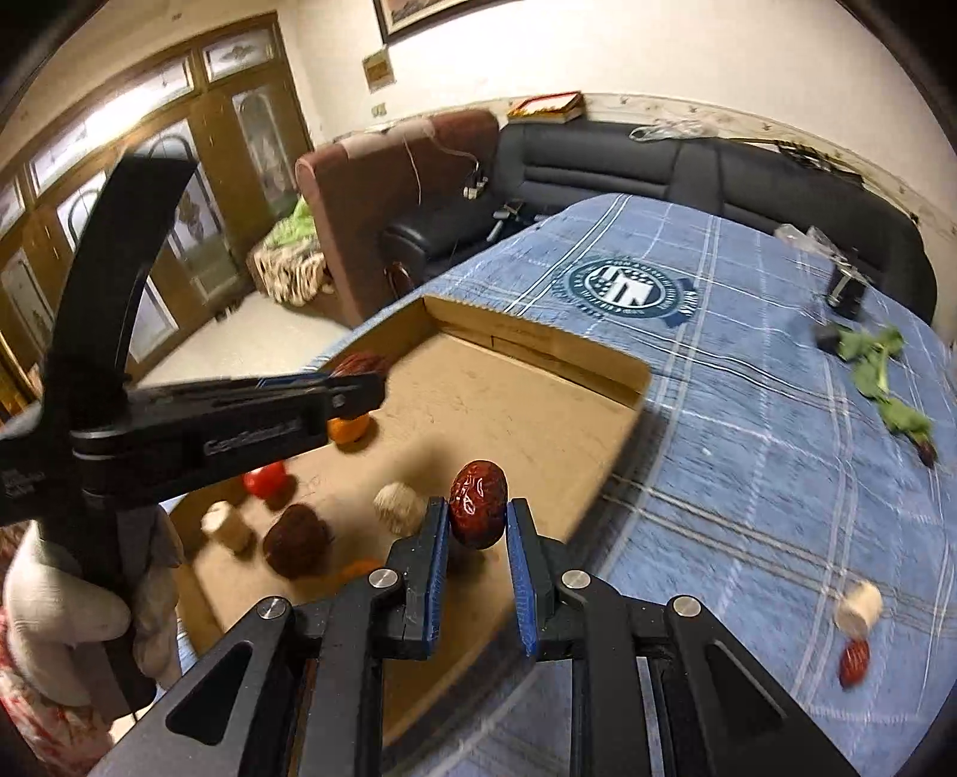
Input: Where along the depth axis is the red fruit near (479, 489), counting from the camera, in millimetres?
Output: 120 millimetres
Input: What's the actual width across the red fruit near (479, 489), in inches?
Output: 0.7 inches
